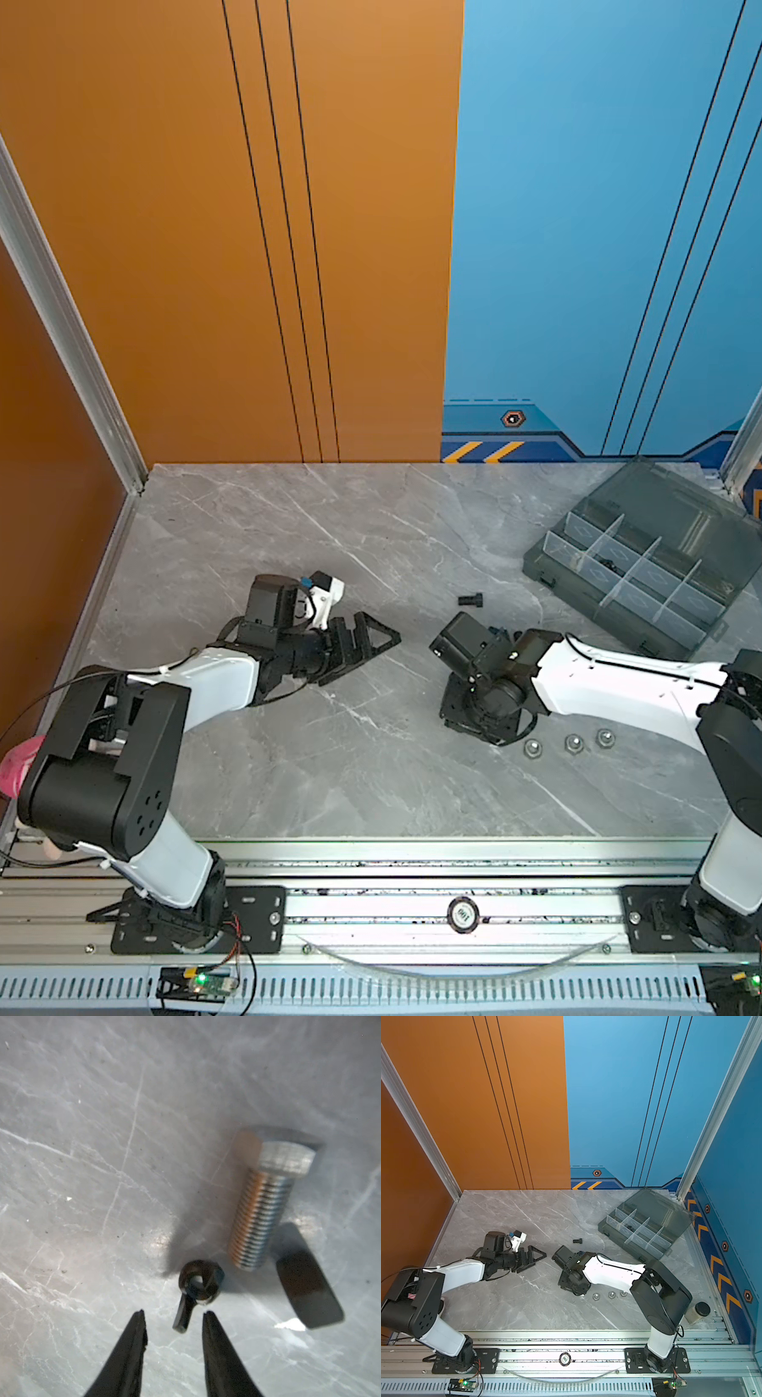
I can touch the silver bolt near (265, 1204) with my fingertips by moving 0.03 m right, 0.05 m up and 0.00 m forward.
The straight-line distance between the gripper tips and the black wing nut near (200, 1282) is 0.02 m.
